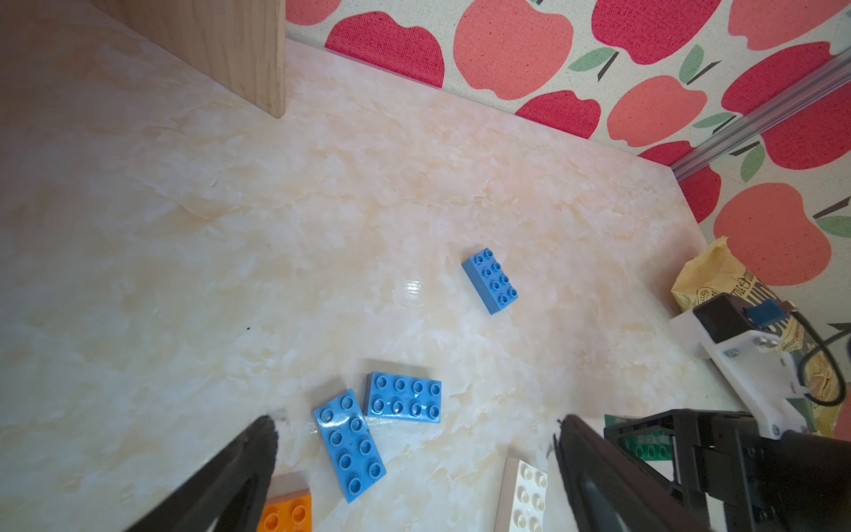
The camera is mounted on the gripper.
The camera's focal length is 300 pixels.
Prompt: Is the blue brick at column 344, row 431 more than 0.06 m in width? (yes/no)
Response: no

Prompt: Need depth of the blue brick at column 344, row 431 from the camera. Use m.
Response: 0.223 m

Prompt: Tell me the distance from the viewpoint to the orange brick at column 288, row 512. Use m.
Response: 0.194 m

